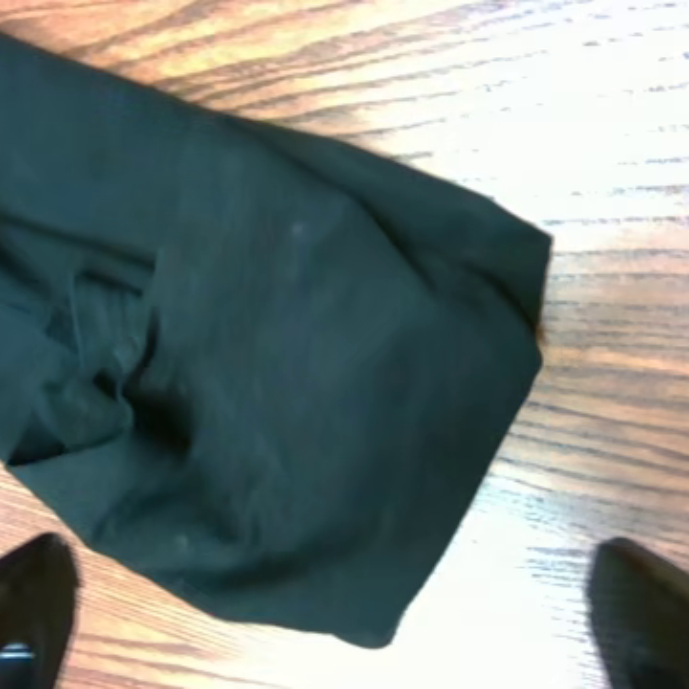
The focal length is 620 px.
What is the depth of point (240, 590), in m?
0.264
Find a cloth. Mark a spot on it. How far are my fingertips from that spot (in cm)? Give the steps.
Where the fingertips would meet: at (330, 570), depth ≈ 9.5 cm
Cloth: at (190, 305), depth ≈ 25.1 cm
Ahead = object depth − fingertip depth = 25.1 − 9.5 = 15.6 cm
Right of the fingertips ≈ -5.7 cm
Down from the fingertips ≈ -5.0 cm
Distance = √(ahead² + right² + down²) = √(15.6² + (-5.7)² + (-5.0)²) = 17.3 cm
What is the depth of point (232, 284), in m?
0.243
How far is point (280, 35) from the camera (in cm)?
22.7
